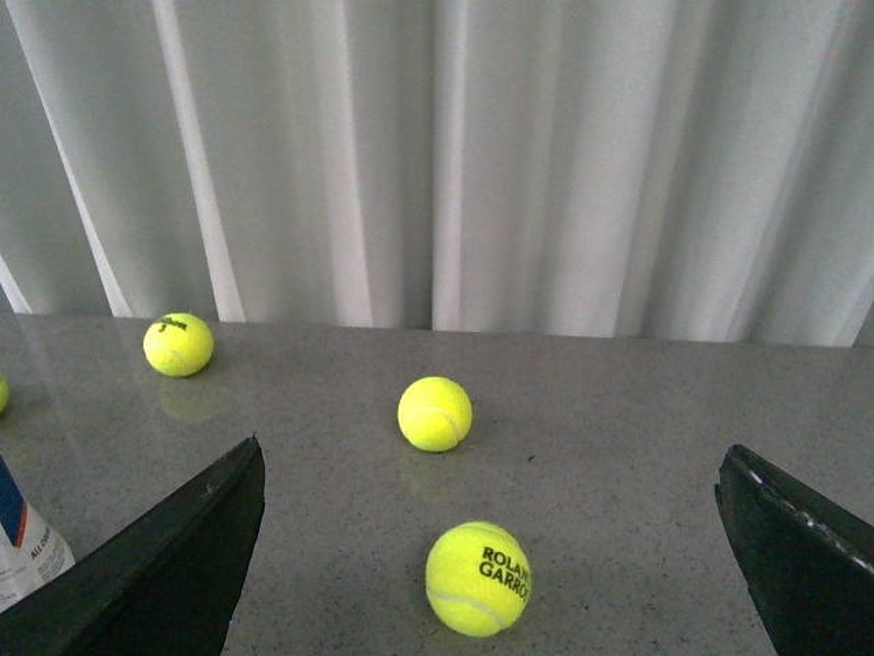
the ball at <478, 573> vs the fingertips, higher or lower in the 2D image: lower
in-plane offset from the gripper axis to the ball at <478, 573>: right by 1.6 centimeters, then down by 21.7 centimeters
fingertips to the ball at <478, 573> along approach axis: 13.4 centimeters
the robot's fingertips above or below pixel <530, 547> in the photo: above
